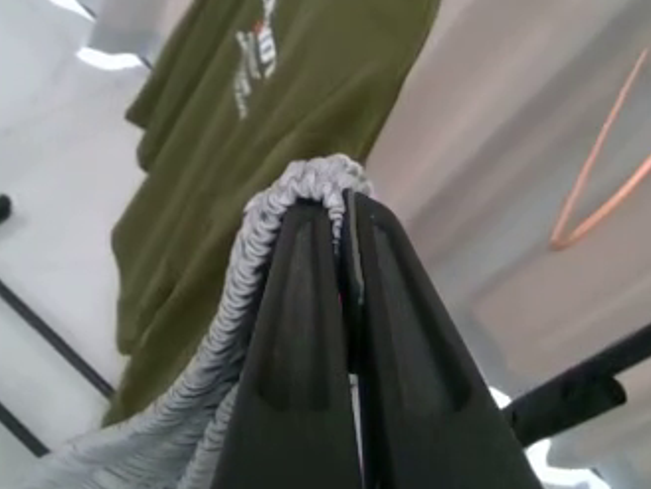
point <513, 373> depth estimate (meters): 1.45
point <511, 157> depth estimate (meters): 1.17
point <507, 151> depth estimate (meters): 1.16
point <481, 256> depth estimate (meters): 1.27
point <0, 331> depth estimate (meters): 1.01
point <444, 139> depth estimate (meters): 1.24
